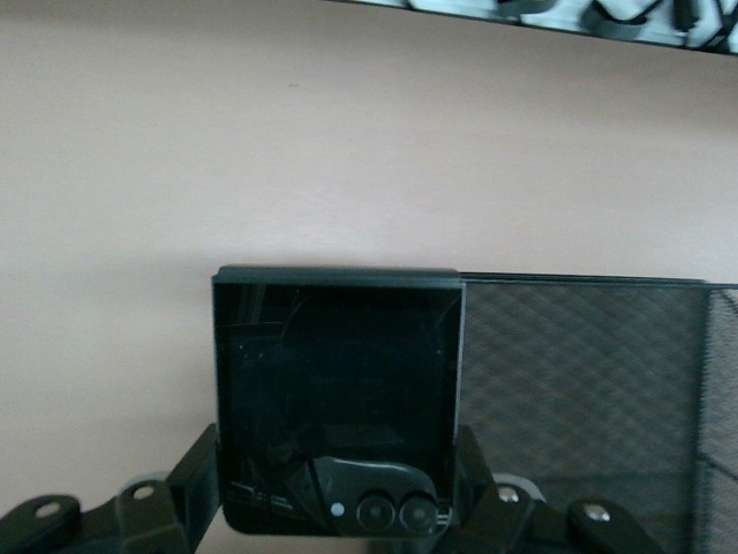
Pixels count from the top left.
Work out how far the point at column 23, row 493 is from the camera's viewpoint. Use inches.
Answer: approx. 11.1 in
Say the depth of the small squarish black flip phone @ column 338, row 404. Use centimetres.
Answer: approx. 13.4 cm
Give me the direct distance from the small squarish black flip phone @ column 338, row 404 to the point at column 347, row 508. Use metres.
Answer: approx. 0.033 m
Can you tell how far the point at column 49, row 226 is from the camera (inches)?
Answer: approx. 11.0 in
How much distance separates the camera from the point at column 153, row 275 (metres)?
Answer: approx. 0.288 m
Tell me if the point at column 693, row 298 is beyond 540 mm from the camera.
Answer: no
